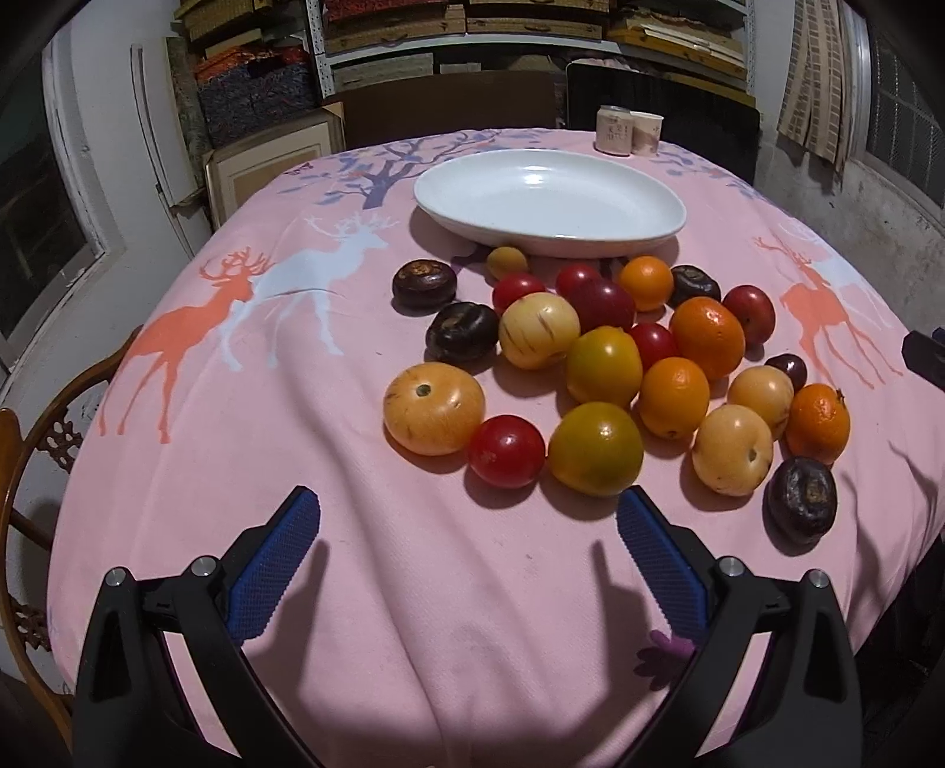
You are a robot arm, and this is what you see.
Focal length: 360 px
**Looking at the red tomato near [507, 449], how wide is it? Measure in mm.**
29

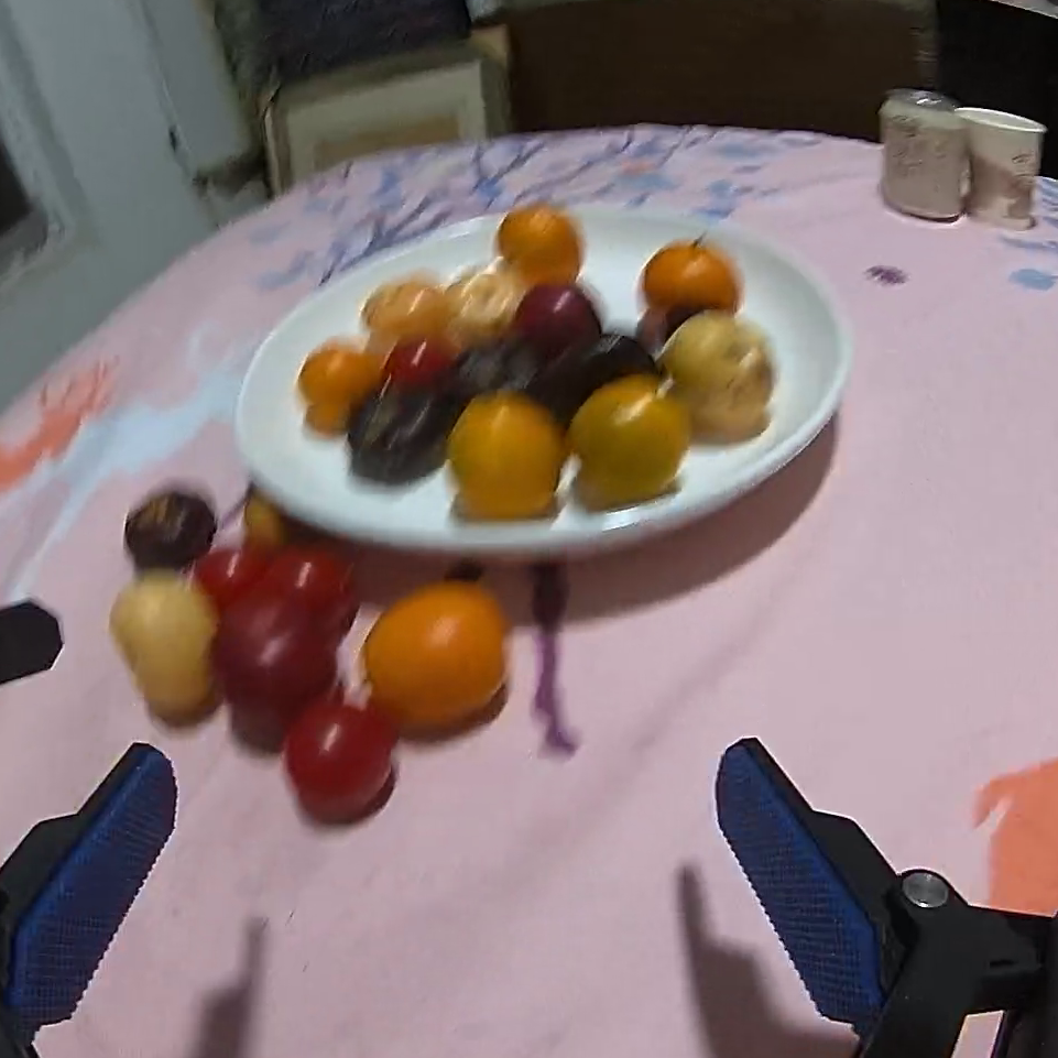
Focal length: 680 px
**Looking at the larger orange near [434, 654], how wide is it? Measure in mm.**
40

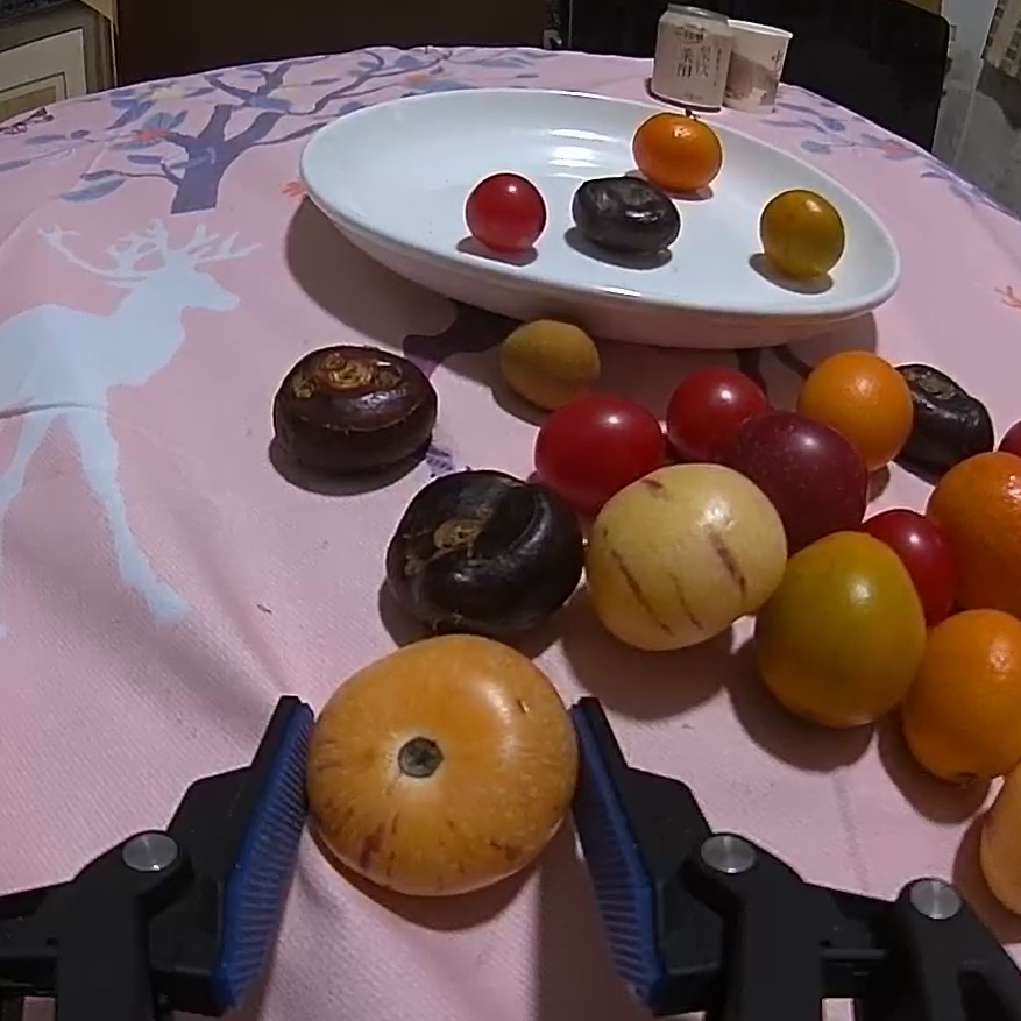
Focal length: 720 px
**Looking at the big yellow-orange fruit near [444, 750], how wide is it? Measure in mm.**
44

